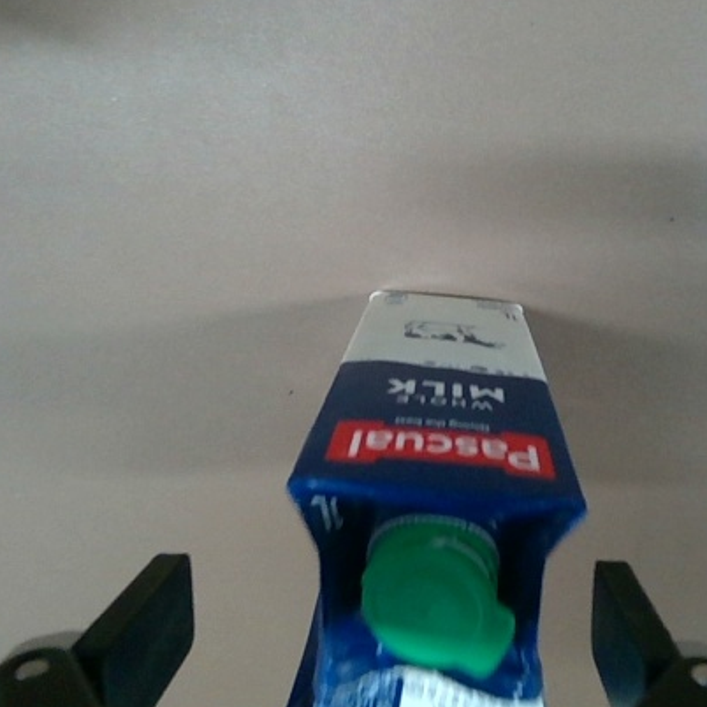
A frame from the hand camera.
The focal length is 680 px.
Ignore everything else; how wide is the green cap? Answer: 3 centimeters
